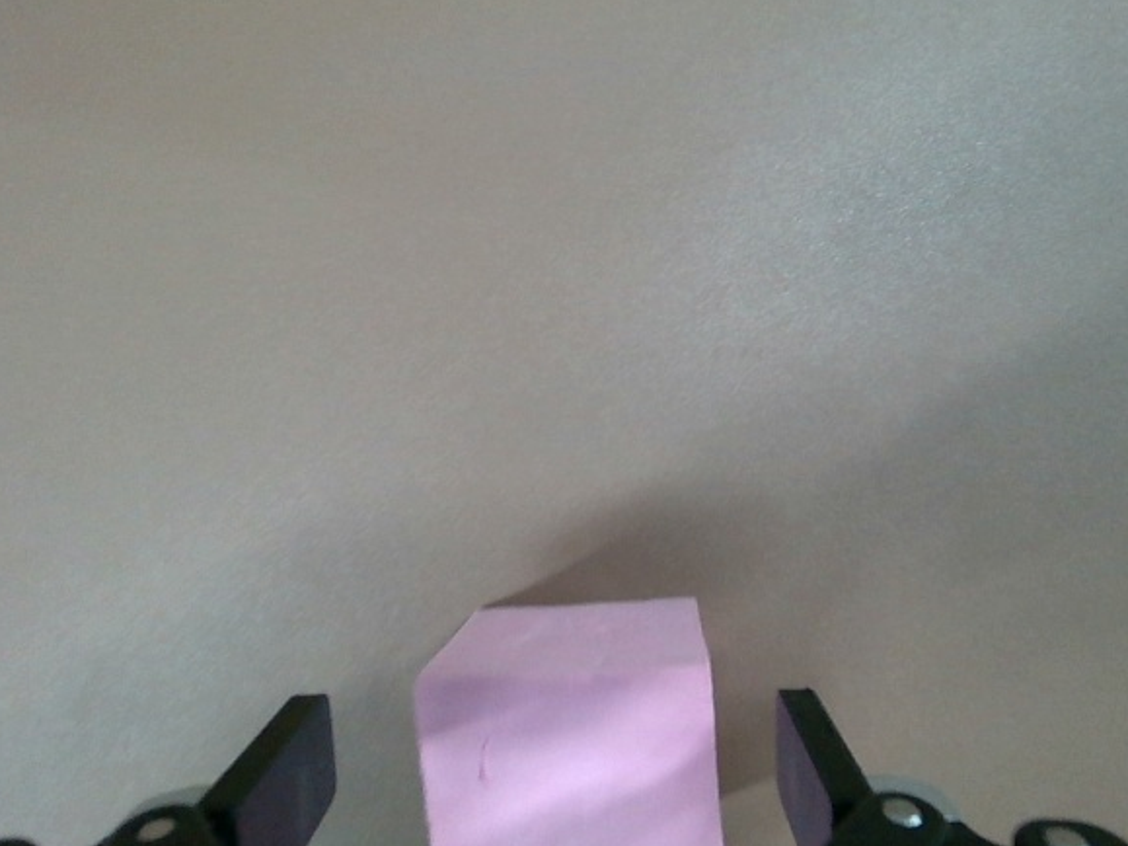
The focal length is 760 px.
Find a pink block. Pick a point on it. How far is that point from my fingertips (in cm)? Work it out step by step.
Where the fingertips would meet: pixel (556, 702), depth ≈ 16.4 cm
Pink block: pixel (565, 718), depth ≈ 15.7 cm
Forward = object depth - fingertip depth = 15.7 - 16.4 = -0.7 cm
Right of the fingertips ≈ 0.2 cm
Down from the fingertips ≈ 0.1 cm
Distance = √(forward² + right² + down²) = √((-0.7)² + 0.2² + 0.1²) = 0.7 cm
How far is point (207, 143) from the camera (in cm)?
21.6
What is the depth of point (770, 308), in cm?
20.9
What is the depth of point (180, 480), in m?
0.22
